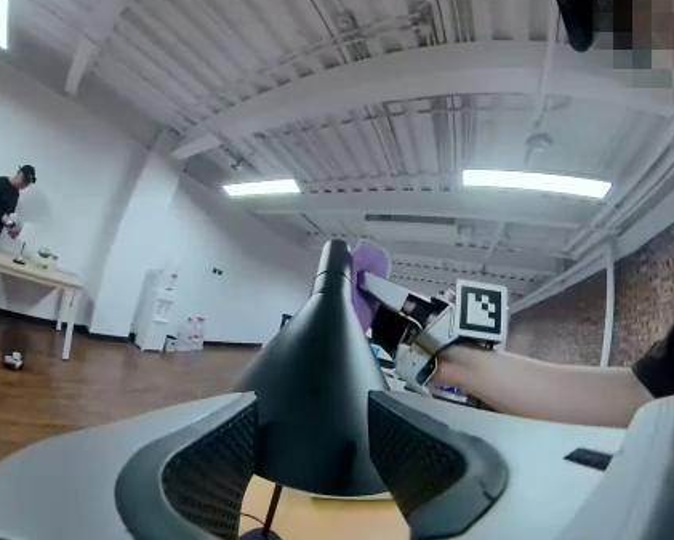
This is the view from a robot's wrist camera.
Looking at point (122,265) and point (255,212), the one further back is point (255,212).
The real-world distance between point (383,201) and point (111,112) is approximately 3.68 metres.
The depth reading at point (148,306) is 2.59 metres.
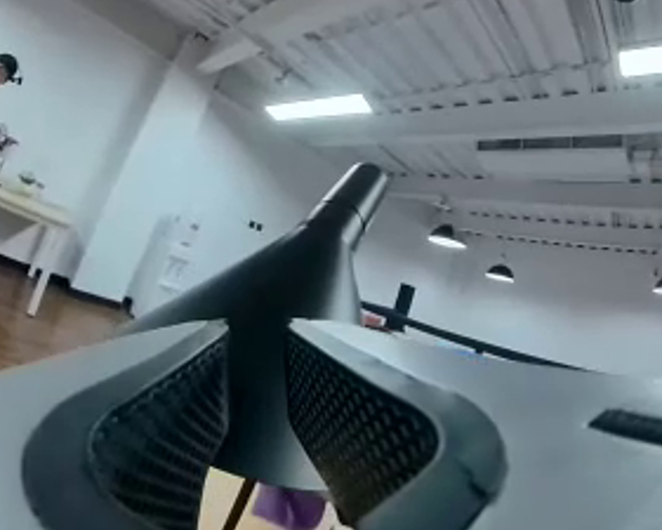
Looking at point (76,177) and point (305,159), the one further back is point (305,159).
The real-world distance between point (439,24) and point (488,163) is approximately 1.70 metres.
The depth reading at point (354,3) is 1.68 metres.
